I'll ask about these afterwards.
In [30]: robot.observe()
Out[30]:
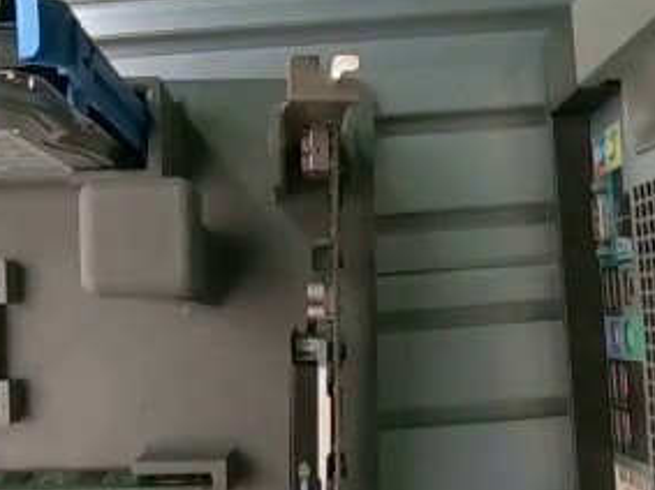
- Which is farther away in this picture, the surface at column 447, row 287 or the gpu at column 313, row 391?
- The surface at column 447, row 287
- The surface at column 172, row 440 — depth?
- 36.0 cm
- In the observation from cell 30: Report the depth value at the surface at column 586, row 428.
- 35.0 cm
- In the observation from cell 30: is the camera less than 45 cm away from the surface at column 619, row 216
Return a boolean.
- True
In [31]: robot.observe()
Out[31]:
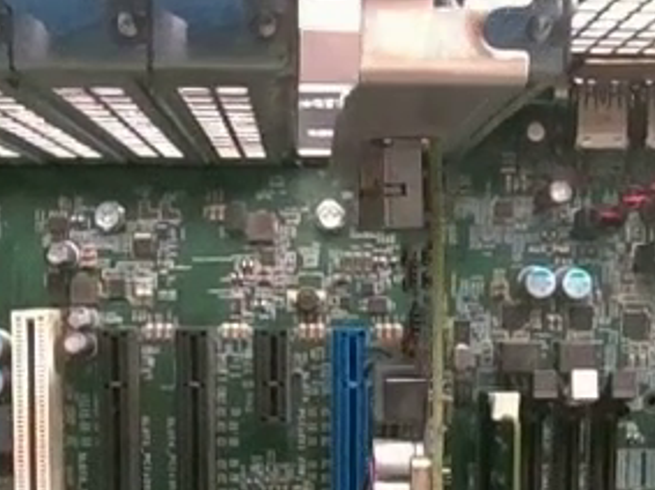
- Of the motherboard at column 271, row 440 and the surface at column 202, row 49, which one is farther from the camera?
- The motherboard at column 271, row 440
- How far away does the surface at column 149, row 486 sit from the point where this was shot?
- 24.1 cm
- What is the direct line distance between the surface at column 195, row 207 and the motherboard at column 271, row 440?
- 6.6 cm
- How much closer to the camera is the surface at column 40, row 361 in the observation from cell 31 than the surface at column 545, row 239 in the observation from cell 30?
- 14.1 cm
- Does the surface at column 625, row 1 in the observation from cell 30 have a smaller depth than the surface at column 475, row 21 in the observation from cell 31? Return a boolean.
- False
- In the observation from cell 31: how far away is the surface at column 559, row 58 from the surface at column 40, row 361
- 15.3 cm
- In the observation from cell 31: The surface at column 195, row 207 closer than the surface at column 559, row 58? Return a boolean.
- False
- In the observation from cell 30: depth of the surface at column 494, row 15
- 38.0 cm
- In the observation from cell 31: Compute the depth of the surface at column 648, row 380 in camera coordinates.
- 24.6 cm
